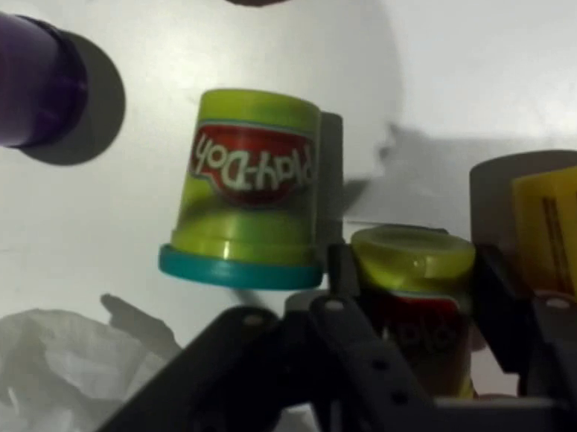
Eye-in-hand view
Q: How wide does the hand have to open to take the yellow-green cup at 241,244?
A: Close to 0.038 m.
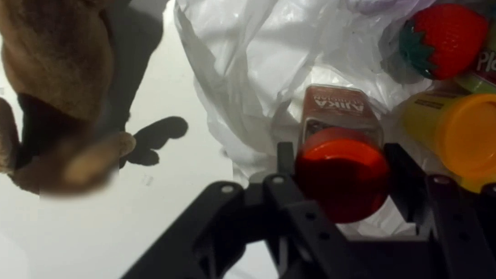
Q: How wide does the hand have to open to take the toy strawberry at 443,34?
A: Close to 0.045 m.
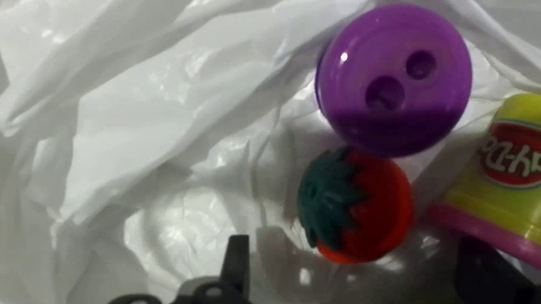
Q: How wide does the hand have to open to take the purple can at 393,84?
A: Close to 0.044 m.
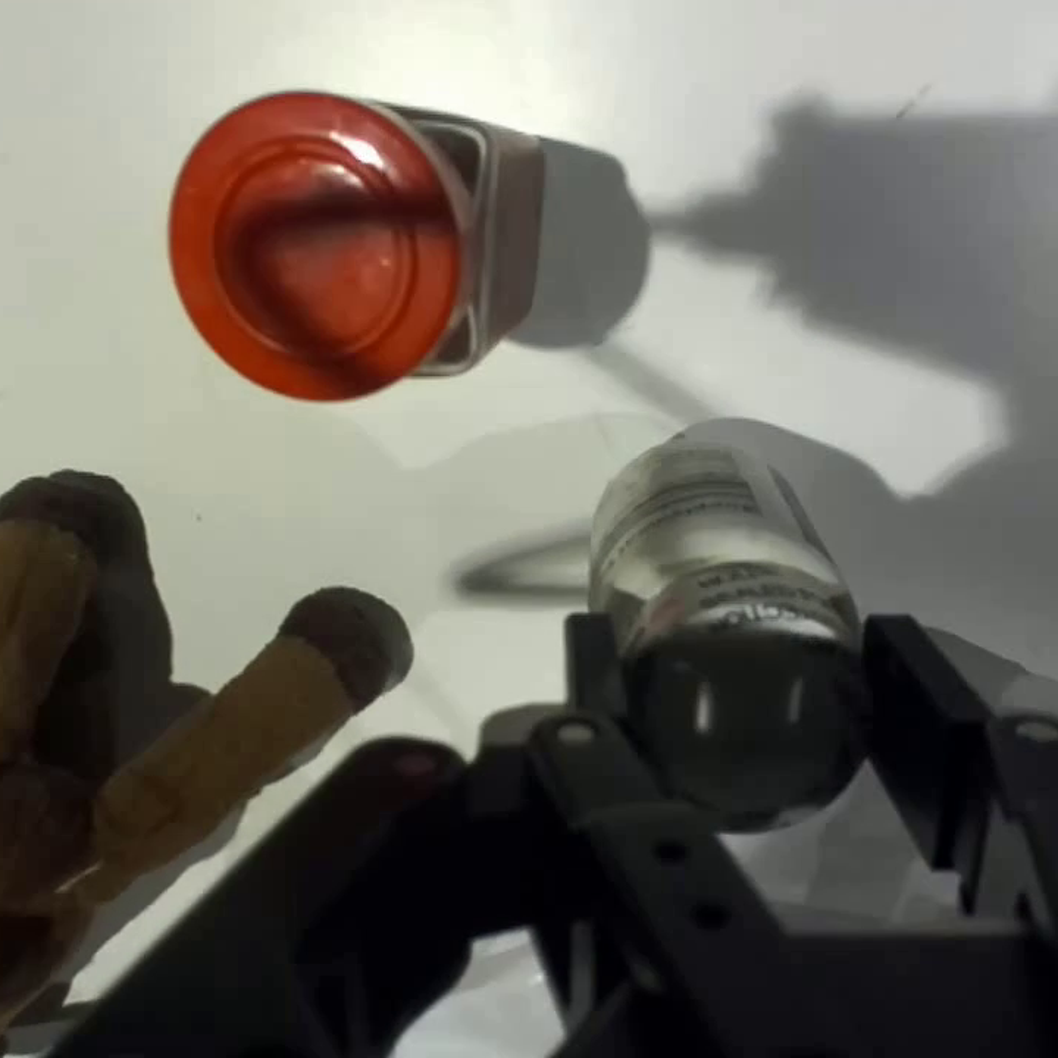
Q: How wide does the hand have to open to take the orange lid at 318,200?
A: Close to 0.043 m.
